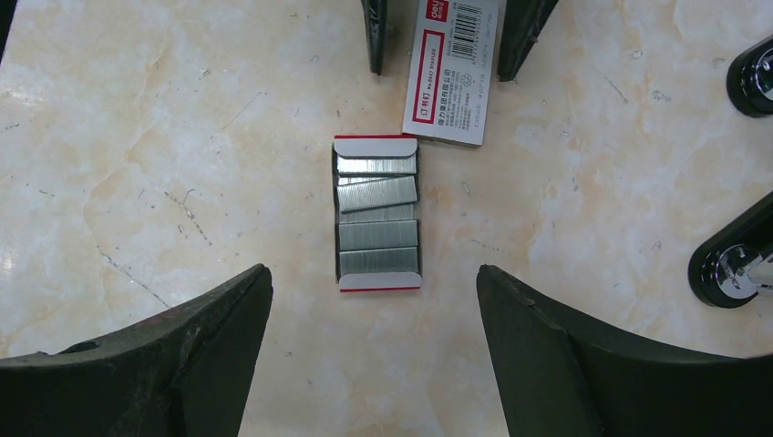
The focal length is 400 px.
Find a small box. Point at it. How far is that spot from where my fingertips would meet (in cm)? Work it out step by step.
Where the fingertips would meet: pixel (376, 275), depth ≈ 14.9 cm
Small box: pixel (452, 59), depth ≈ 18.2 cm
Ahead = object depth - fingertip depth = 18.2 - 14.9 = 3.3 cm
Right of the fingertips ≈ 3.4 cm
Down from the fingertips ≈ -9.5 cm
Straight-line distance = √(ahead² + right² + down²) = √(3.3² + 3.4² + (-9.5)²) = 10.6 cm
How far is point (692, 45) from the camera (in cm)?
20.6
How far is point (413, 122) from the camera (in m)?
0.18
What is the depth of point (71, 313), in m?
0.18
